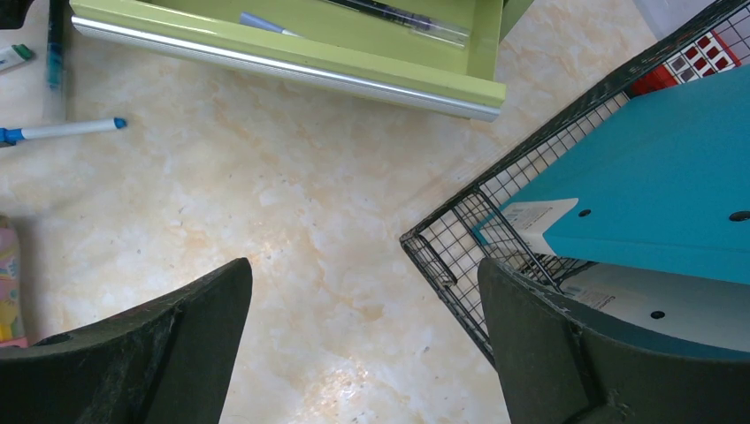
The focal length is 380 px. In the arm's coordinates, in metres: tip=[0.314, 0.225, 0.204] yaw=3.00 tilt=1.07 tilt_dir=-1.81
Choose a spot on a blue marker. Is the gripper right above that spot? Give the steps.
Blue marker: pixel (11, 136)
Where the gripper would land: (329, 279)
Offset right in the image: about -0.254 m
Offset up in the image: about 0.107 m
Image right, in the arm's axes = (cos(yaw), sin(yaw)) = (cos(3.00), sin(3.00)) = (-0.990, 0.141)
Image up, in the arm's axes = (-sin(yaw), cos(yaw)) = (-0.141, -0.990)
Move = offset right * image right + offset up * image up = -0.254 * (-0.990, 0.141) + 0.107 * (-0.141, -0.990) = (0.236, -0.142) m
Target = tip + move = (0.314, 0.225) + (0.236, -0.142) = (0.550, 0.083) m
Distance to move = sqrt(0.236^2 + (-0.142)^2) = 0.275 m
Lined up (within 0.02 m)? 0.275 >= 0.02, so no
